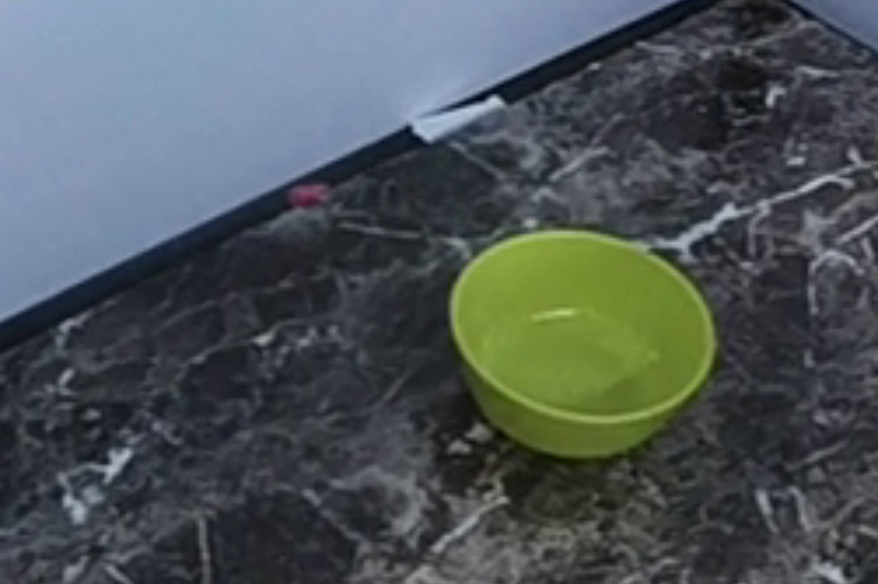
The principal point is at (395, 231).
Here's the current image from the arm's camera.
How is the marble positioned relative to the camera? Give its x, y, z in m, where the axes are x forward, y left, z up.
(0.456, 0.079, -0.135)

